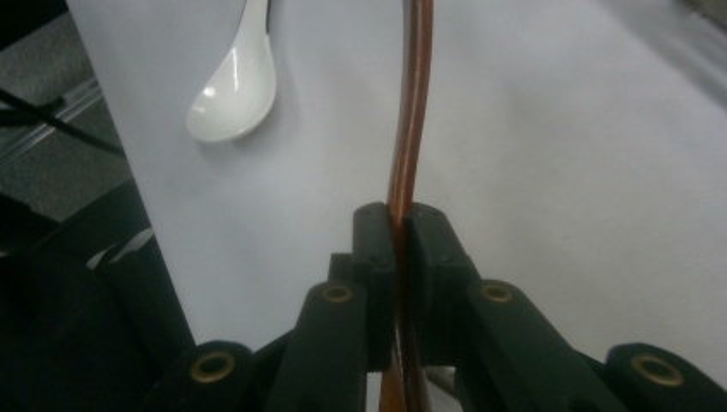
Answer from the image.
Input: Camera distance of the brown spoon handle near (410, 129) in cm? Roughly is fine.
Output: 9 cm.
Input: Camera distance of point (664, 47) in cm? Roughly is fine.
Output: 16 cm.
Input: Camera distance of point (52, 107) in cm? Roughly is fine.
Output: 106 cm.
